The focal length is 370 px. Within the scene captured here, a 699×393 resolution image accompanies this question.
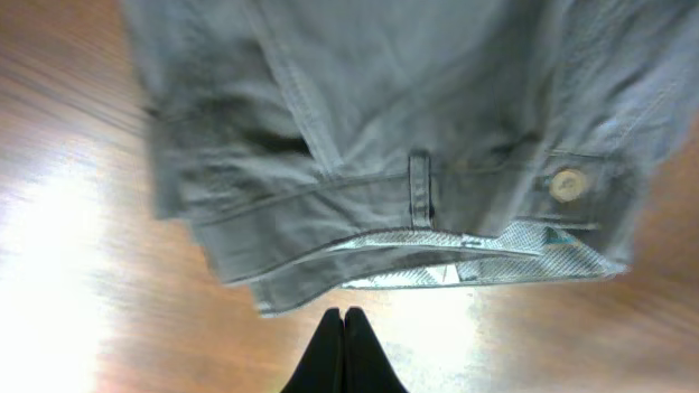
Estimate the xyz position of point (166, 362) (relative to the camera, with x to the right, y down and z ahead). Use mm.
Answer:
(-164, 148, 321)

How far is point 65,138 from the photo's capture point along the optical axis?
8.45 inches

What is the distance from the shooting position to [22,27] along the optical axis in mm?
185

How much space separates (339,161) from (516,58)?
0.361 ft

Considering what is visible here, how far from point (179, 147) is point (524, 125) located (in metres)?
0.193

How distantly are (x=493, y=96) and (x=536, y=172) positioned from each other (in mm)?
49

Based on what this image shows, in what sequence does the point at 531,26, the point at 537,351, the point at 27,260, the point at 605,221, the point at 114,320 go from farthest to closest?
1. the point at 537,351
2. the point at 114,320
3. the point at 27,260
4. the point at 605,221
5. the point at 531,26

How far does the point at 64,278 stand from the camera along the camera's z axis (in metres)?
0.270

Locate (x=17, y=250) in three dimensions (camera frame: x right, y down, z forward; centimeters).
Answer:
(-23.7, 3.8, 25.6)

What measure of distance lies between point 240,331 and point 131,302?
3.45 inches

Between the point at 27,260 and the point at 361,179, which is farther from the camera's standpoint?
the point at 27,260

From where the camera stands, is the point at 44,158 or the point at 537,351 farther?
the point at 537,351

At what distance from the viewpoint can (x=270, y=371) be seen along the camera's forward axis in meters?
0.330

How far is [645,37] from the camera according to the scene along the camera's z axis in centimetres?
18.9

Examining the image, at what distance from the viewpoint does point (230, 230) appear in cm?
21.4

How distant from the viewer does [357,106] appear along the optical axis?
20.1 centimetres

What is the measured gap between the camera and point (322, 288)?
22.1 cm

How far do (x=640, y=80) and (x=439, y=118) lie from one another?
11.1 cm

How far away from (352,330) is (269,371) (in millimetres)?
293

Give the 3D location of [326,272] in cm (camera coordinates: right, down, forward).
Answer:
(-1.4, 4.6, 22.1)

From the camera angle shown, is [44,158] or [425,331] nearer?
[44,158]

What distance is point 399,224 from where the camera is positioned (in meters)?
0.218

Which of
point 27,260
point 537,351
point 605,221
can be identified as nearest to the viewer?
point 605,221
